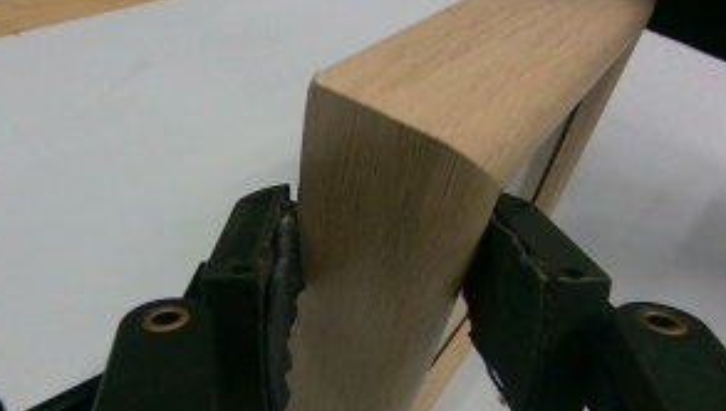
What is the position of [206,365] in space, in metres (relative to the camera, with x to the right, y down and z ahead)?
(-0.018, 0.019, 0.062)

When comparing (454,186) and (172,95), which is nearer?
(454,186)

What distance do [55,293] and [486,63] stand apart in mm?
163

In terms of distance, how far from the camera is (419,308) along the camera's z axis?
0.089 meters

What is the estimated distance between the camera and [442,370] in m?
0.173

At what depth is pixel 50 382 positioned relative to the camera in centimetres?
15.7

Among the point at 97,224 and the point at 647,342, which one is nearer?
the point at 647,342

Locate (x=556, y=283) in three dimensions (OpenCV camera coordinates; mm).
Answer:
(26, 10, 73)

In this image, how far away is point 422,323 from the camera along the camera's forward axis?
91mm

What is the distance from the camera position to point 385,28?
385 millimetres

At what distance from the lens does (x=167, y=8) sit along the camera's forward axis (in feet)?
1.155

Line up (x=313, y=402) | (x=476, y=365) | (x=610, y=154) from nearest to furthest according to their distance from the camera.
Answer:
(x=313, y=402)
(x=476, y=365)
(x=610, y=154)

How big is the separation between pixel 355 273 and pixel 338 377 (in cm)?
2.9

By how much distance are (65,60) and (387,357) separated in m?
0.274

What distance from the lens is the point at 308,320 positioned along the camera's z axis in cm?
10.3

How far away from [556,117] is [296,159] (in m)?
0.176

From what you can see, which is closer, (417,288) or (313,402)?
(417,288)

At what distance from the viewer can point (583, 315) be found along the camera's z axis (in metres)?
0.074

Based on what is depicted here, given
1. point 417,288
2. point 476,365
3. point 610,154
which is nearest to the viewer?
point 417,288

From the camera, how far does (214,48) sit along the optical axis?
0.324m

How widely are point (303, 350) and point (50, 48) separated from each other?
27.0 centimetres

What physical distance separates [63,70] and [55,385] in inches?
7.39

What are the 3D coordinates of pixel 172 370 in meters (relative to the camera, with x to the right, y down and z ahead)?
(-0.022, 0.019, 0.060)
